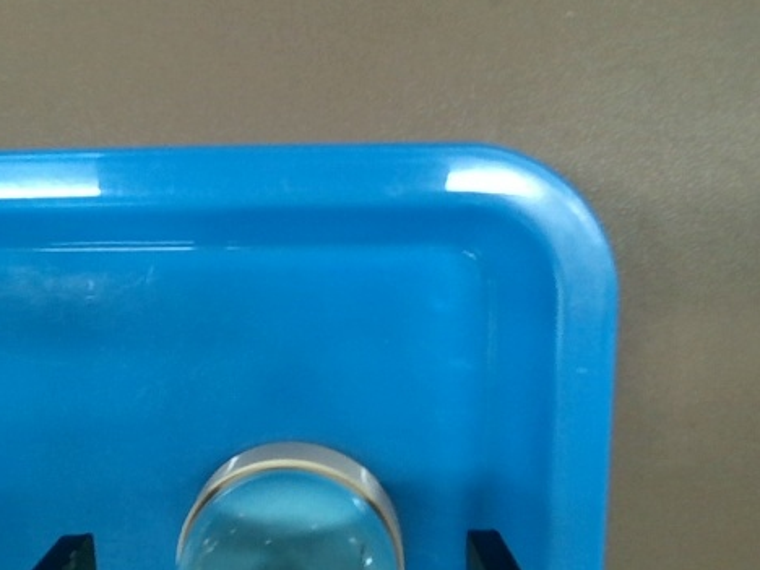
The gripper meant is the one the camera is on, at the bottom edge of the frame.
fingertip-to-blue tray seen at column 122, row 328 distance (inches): 3.0
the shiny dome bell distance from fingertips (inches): 0.6
